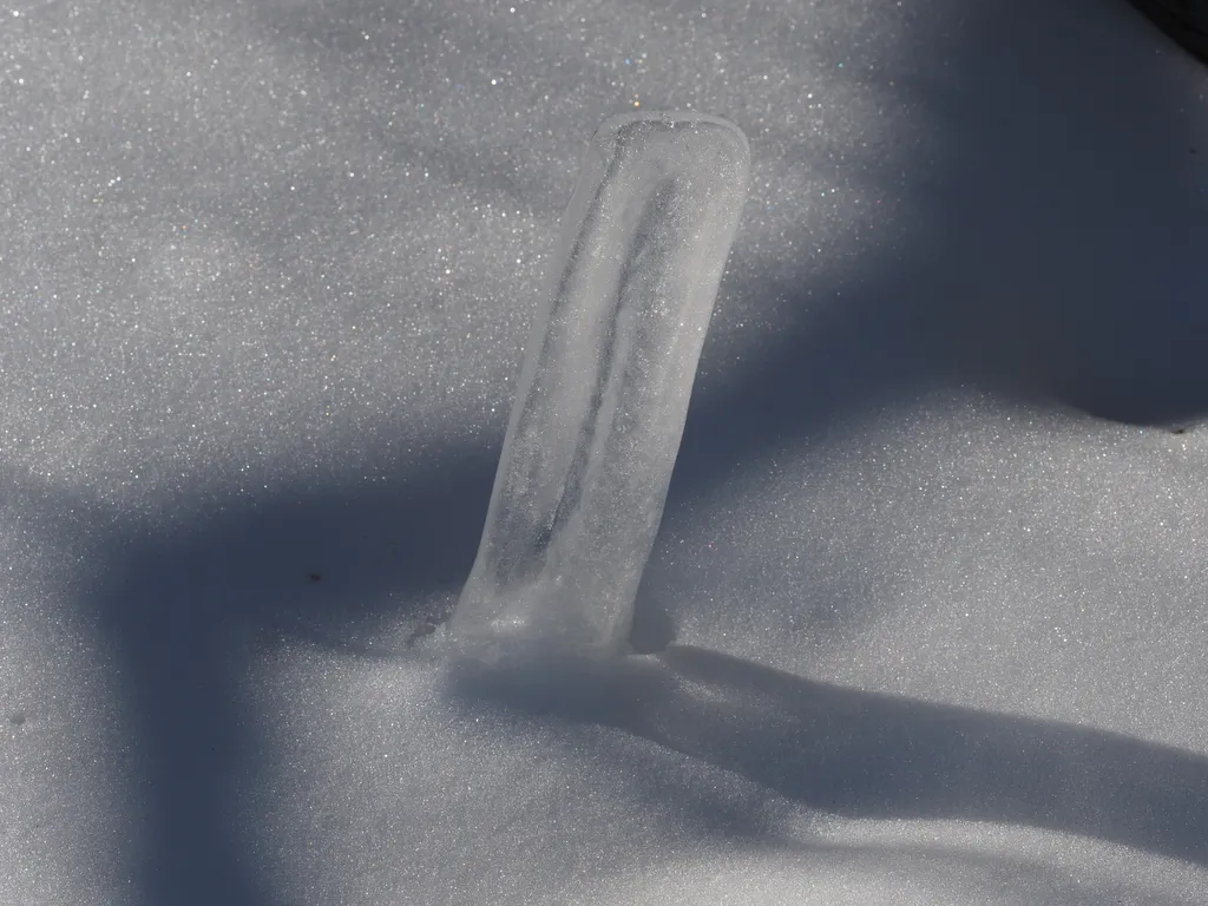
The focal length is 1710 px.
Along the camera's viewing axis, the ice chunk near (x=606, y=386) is 47cm out.
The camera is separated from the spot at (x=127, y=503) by 50cm.
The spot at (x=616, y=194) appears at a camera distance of 46cm.
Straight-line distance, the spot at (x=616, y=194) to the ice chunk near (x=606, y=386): 5cm.
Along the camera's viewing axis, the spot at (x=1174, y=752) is 50cm out.
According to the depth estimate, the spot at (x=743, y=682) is 50cm from the camera.
